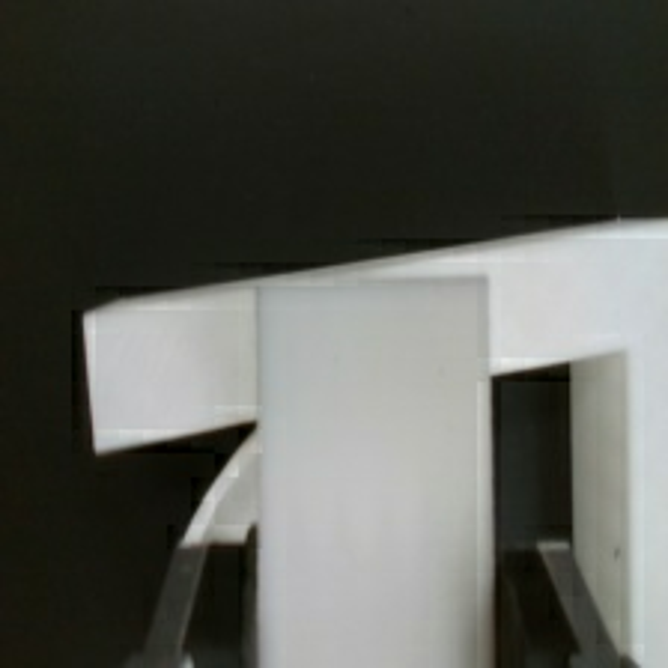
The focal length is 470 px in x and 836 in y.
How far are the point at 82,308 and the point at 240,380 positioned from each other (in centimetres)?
6.0

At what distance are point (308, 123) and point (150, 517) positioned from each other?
8.9 centimetres

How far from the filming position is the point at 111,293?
150 mm

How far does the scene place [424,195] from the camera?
16.0cm

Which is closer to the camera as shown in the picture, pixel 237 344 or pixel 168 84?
pixel 237 344

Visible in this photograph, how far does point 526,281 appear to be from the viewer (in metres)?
0.134

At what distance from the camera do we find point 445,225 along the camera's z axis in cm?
16.1

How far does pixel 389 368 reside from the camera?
0.106 meters

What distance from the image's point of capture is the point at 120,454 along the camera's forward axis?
15.3 centimetres

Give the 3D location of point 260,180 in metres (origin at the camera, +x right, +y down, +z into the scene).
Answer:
(-0.025, -0.027, 0.153)

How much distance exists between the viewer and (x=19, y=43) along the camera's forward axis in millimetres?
143

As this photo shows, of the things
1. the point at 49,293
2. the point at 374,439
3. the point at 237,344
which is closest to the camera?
the point at 374,439

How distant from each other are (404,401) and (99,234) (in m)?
0.103

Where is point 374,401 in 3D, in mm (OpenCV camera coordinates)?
(8, 9, 106)

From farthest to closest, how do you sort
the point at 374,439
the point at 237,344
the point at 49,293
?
the point at 49,293, the point at 237,344, the point at 374,439

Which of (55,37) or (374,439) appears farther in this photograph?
(55,37)

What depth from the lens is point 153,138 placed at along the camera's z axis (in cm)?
14.9

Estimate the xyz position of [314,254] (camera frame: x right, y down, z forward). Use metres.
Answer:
(-0.008, -0.014, 0.157)

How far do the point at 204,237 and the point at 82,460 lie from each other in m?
0.056

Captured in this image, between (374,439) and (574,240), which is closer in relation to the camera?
(374,439)

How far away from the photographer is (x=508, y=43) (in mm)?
160

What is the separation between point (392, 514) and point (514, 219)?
88 millimetres

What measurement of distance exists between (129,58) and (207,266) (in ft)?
0.140
